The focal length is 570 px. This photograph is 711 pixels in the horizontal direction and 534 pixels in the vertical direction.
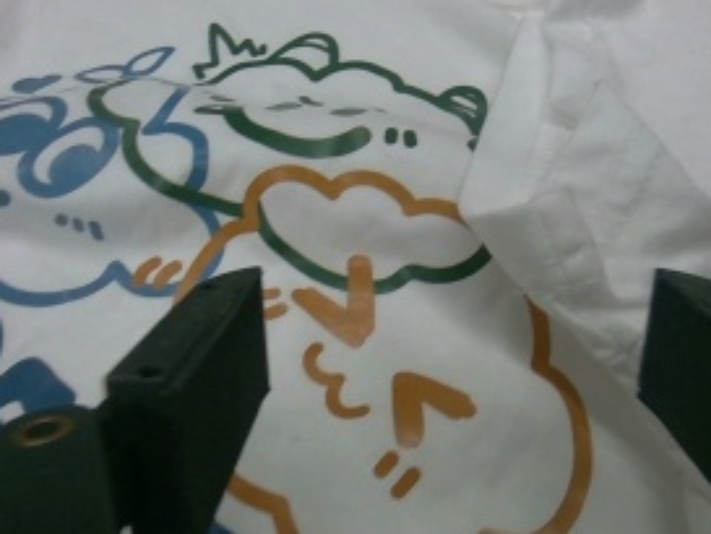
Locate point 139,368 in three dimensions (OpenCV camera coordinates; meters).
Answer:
(-0.025, 0.012, 0.070)

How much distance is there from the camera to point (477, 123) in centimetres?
16.8

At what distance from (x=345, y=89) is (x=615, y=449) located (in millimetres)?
129

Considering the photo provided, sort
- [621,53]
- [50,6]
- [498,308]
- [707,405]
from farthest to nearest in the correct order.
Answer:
[50,6] → [621,53] → [498,308] → [707,405]

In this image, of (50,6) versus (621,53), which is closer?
(621,53)

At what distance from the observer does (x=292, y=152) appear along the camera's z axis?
14.3 cm

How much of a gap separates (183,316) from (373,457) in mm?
59

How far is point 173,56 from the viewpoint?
0.195m

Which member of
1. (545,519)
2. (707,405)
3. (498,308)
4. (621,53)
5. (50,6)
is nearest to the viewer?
(707,405)

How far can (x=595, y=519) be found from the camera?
0.362ft

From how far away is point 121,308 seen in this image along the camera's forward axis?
0.146 m

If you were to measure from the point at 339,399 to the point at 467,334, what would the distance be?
3.3 cm

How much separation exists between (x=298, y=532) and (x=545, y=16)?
0.160 m

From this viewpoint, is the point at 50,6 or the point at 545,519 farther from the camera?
the point at 50,6

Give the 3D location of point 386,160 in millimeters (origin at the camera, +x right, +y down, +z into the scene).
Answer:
(8, -27, 143)

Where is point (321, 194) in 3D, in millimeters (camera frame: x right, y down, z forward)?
(-8, -18, 143)

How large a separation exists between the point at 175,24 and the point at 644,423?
0.193 m

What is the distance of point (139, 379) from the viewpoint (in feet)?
0.221

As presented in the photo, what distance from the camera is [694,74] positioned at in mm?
147

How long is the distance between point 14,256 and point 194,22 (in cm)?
10.1

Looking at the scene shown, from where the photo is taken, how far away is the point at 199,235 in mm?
153

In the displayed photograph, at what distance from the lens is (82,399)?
5.28 inches
